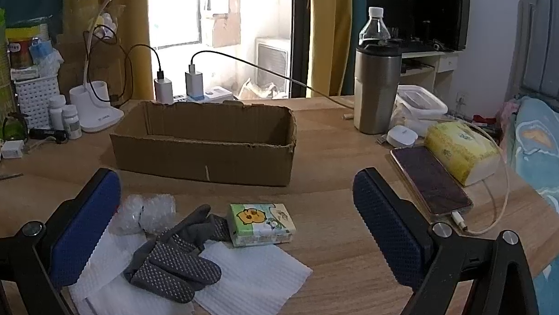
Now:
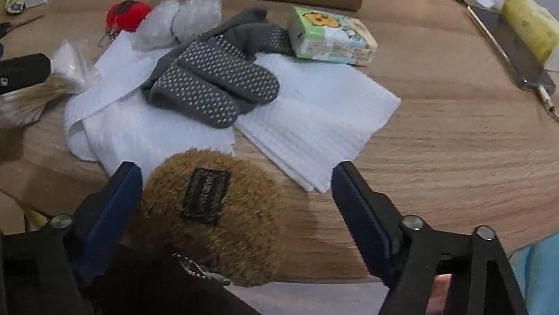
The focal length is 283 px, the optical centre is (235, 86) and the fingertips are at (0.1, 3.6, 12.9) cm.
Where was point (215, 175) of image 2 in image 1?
out of view
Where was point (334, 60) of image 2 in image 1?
[263, 244]
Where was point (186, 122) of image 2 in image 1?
[160, 299]
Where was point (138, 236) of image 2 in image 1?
out of view
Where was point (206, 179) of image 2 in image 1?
out of view
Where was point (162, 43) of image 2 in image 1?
[133, 231]
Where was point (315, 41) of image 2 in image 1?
[246, 236]
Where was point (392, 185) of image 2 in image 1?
out of view
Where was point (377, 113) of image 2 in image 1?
[293, 284]
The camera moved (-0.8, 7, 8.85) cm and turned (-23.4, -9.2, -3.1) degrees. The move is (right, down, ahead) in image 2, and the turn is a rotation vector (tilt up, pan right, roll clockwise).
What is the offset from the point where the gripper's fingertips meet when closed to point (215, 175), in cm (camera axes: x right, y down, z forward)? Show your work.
In image 1: out of view, so can't triangulate
Depth by eye ~ 11.6 cm
Right of the camera ~ -0.9 cm
Down from the camera ~ 3.8 cm
From the fingertips = (right, down, depth) - fingertips = (-0.9, 3.8, 11.6) - (0.1, 3.6, 12.9) = (-1.0, 0.2, -1.3) cm
Between the fingers? yes
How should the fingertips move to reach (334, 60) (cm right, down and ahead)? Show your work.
In image 1: (263, 244)
Lens distortion: too large to triangulate
Depth by eye ~ 20.6 cm
Right of the camera ~ 7.6 cm
Down from the camera ~ -2.0 cm
From the fingertips = (right, down, depth) - fingertips = (7.6, -2.0, 20.6) - (0.1, 3.6, 12.9) = (7.5, -5.6, 7.7) cm
Between the fingers? no
